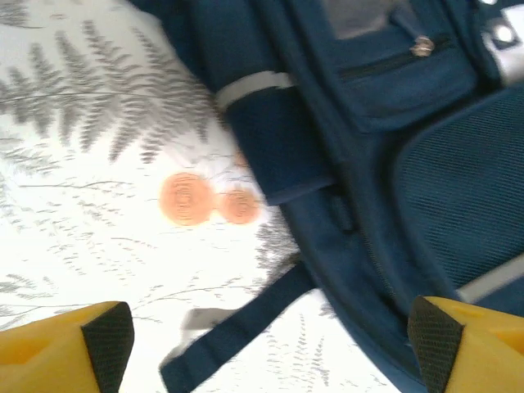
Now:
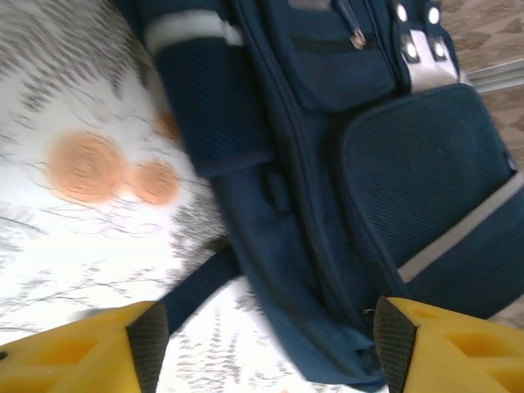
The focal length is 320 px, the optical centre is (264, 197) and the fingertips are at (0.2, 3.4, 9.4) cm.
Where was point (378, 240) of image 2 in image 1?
[433, 260]
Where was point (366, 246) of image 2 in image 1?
[424, 264]
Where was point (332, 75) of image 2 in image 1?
[389, 93]
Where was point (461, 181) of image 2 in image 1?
out of view
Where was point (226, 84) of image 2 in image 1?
[281, 123]
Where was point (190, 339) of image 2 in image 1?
[277, 339]
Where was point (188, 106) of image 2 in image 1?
[251, 145]
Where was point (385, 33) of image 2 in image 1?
[463, 26]
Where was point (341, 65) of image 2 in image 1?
[401, 79]
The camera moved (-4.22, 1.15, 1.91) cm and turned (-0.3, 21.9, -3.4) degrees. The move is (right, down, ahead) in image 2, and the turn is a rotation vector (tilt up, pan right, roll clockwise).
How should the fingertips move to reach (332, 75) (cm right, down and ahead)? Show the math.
Same point in image 1: (389, 93)
Lens distortion: small
Without the rotation = (389, 93) rotated by (0.3, -21.9, 3.4) degrees = (266, 102)
Shift in x = 266 − 332 = -66 px
Pixels from centre = 266 − 264 = 2 px
Depth = (focal length × move right − pixels from centre × move ahead) / shift = (320 × (-4.22) − 2 × 1.91) / (-66) = (-1350.4 − 3.82) / (-66) = -1354.22 / (-66) = 20.5 cm
Right of the camera = (x − centre x) × depth / focal length = (332 − 264) × 20.5 / 320 = 4.4 cm
Down from the camera = (y − centre y) × depth / focal length = (75 − 197) × 20.5 / 320 = -7.8 cm
From the fingertips = (right, down, depth) − fingertips = (4.4, -7.8, 20.5) − (0.2, 3.4, 9.4) = (4.2, -11.2, 11.1) cm
Between the fingers? no
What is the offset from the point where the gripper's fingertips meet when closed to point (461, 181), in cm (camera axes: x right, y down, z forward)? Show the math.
Same point in image 1: out of view, so can't triangulate
Depth by eye ≈ 25.2 cm
Right of the camera ≈ 15.7 cm
Down from the camera ≈ -1.2 cm
From the fingertips = (right, down, depth) − fingertips = (15.7, -1.2, 25.2) − (0.2, 3.4, 9.4) = (15.5, -4.6, 15.8) cm
Between the fingers? no
